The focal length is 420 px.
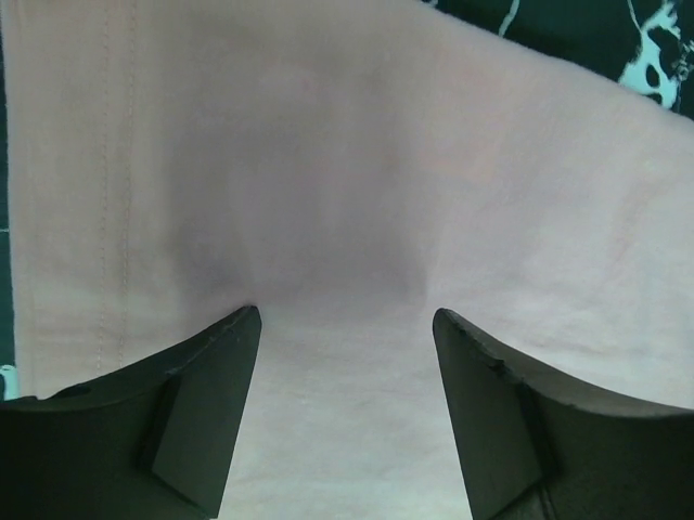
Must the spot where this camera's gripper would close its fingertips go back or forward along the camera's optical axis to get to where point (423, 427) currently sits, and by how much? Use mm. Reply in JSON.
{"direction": "forward", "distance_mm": 45}

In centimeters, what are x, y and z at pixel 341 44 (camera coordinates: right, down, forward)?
(-0.2, -6.4, 12.3)

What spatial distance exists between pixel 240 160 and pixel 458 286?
0.309 ft

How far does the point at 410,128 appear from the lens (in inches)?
5.43

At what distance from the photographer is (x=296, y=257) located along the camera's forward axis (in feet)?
0.481

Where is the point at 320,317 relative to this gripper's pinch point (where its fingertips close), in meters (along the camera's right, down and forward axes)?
(-0.009, 0.001, 0.009)

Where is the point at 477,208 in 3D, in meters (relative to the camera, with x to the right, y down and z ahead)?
(0.047, -0.020, 0.155)

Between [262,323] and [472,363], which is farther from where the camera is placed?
[262,323]

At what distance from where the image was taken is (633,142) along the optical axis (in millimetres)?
160

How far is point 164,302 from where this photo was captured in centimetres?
14.2

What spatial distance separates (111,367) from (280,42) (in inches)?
4.78

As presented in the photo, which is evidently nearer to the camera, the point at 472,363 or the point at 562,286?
the point at 472,363

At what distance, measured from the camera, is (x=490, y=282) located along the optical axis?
170 mm

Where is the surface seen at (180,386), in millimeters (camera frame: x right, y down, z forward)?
(-34, 25, 85)

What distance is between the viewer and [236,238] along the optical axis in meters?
0.139

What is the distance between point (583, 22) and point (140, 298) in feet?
0.566

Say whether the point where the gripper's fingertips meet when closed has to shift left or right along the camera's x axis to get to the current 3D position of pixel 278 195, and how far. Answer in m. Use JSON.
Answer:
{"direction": "left", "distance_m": 0.021}

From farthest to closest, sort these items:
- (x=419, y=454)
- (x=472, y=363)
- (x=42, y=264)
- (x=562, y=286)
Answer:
(x=419, y=454)
(x=562, y=286)
(x=42, y=264)
(x=472, y=363)

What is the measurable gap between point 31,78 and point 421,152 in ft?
0.370

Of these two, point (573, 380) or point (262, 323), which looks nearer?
point (573, 380)

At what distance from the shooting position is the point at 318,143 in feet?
0.437

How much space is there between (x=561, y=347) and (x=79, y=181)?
7.89 inches

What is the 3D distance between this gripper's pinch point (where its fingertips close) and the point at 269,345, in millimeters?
31

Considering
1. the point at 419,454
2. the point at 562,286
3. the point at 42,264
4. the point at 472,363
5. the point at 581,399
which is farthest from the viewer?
the point at 419,454

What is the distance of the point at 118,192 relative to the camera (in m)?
0.125

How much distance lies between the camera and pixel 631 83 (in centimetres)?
15.0

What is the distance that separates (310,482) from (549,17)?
0.671 ft
